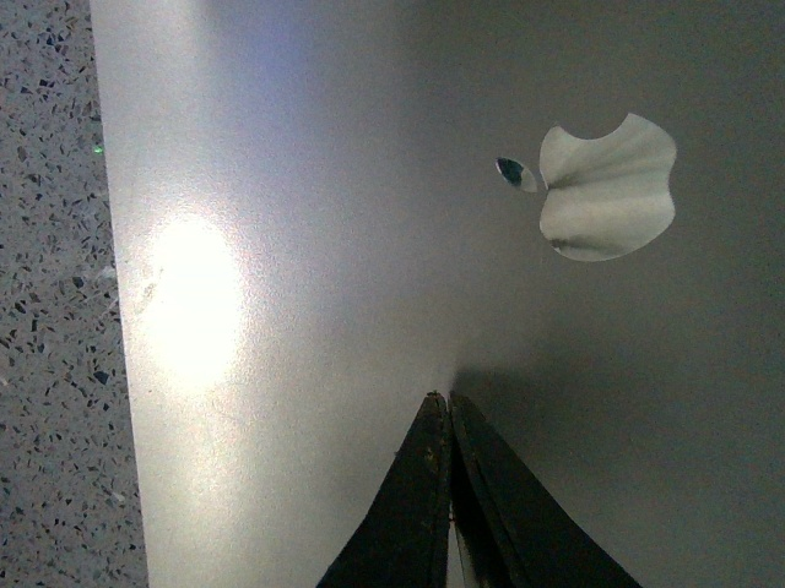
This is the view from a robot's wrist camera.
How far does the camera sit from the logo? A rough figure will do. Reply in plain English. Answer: It's 11 cm away.
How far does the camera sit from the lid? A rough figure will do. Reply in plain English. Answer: It's 11 cm away.
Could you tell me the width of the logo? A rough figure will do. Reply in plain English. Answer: Something like 3 cm.
